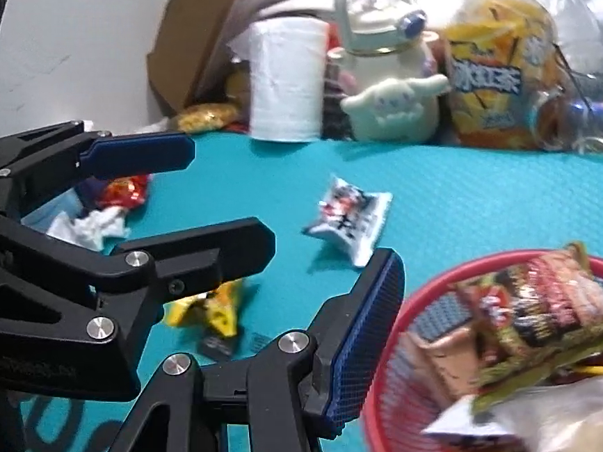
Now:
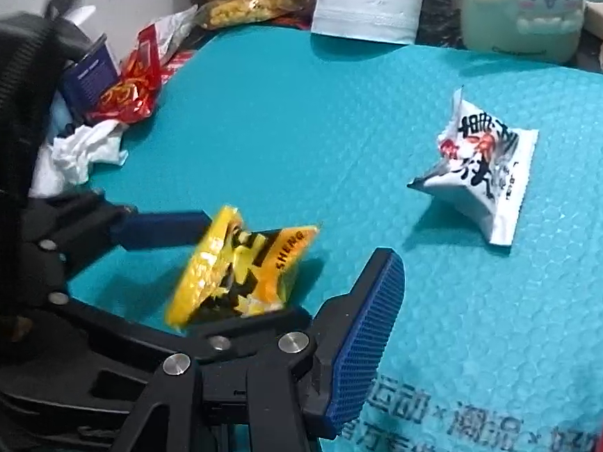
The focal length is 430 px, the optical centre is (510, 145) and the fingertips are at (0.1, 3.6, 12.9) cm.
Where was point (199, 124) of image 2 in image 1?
[178, 208]
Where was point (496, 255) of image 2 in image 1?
[359, 273]
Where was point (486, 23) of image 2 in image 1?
[360, 121]
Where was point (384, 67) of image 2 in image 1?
[297, 160]
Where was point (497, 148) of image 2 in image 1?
[356, 206]
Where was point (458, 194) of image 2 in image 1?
[332, 236]
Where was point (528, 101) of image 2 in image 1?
[385, 173]
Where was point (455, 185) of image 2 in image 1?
[327, 230]
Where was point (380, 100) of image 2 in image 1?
[294, 183]
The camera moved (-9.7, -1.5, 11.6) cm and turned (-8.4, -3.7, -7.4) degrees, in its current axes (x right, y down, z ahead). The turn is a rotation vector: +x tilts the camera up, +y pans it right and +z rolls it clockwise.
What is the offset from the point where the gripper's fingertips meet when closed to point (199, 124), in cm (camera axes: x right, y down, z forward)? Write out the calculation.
Same point in image 1: (178, 208)
Lens distortion: too large to triangulate
Depth by eye ≈ 25.5 cm
Right of the camera ≈ -22.9 cm
Down from the camera ≈ -1.5 cm
From the fingertips = (right, down, depth) - fingertips = (-22.9, -1.5, 25.5) - (0.1, 3.6, 12.9) = (-23.0, -5.1, 12.6) cm
Between the fingers? no
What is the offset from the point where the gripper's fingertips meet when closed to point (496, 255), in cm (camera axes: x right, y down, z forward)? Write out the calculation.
Same point in image 1: (359, 273)
Lens distortion: too large to triangulate
Depth by eye ≈ 20.4 cm
Right of the camera ≈ -0.7 cm
Down from the camera ≈ 5.4 cm
From the fingertips = (right, down, depth) - fingertips = (-0.7, 5.4, 20.4) - (0.1, 3.6, 12.9) = (-0.8, 1.8, 7.5) cm
Between the fingers? no
